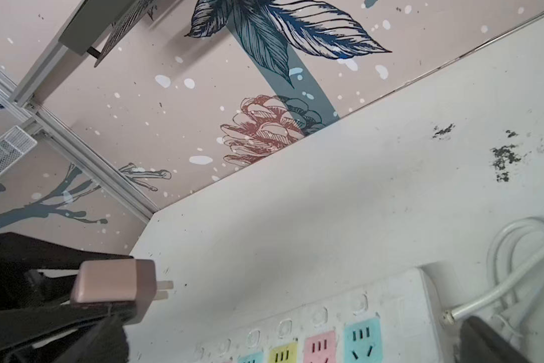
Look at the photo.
The forward distance from the fingertips along the gripper's pointing direction to the pink plug seen at 115,284 is 9.1 cm.
The left/right displacement of the pink plug seen at 115,284 relative to the tool tip is 11.0 cm to the left.
